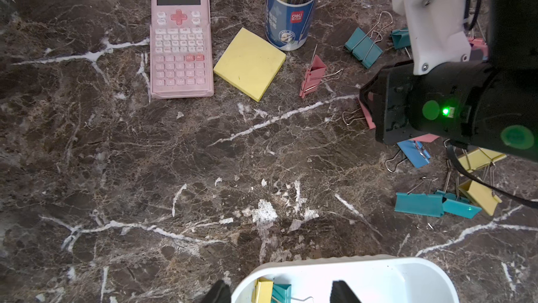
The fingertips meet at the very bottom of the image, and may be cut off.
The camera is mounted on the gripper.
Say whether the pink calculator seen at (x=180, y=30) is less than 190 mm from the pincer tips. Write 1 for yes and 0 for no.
0
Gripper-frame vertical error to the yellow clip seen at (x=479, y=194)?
down by 58 mm
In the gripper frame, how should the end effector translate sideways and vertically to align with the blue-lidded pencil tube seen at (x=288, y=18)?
right by 10 mm, then up by 140 mm
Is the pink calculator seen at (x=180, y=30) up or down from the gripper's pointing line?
up
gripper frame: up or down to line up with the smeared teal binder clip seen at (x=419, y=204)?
down
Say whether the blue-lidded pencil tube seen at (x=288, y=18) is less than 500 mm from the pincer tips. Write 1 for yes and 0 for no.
1
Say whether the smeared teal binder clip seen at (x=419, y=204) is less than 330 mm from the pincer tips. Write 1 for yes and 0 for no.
1
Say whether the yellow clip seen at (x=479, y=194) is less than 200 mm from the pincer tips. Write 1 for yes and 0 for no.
0
